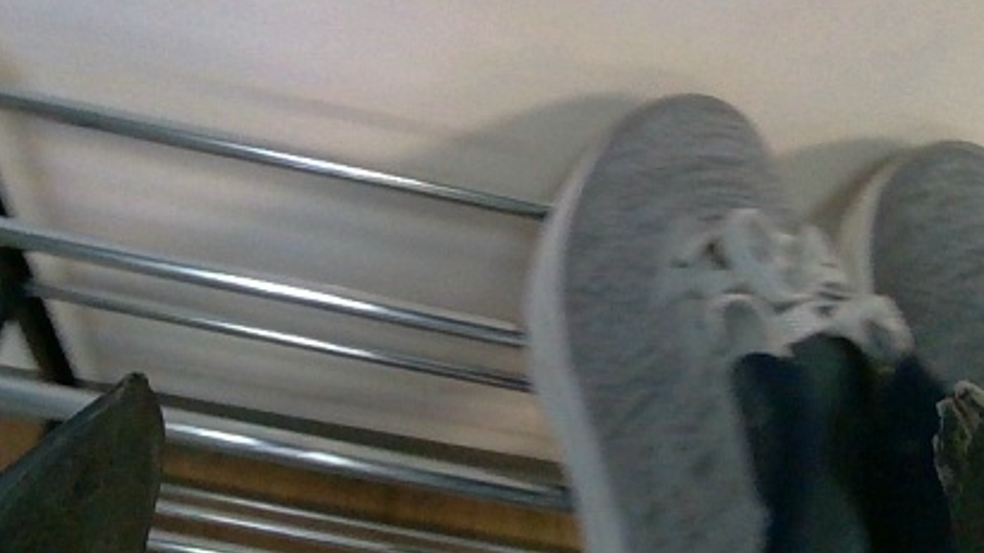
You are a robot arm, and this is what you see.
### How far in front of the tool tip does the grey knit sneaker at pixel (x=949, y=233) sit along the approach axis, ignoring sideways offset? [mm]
202 mm

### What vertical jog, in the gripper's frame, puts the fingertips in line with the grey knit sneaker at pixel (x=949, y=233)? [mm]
102 mm down

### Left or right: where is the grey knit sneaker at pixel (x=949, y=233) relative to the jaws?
right

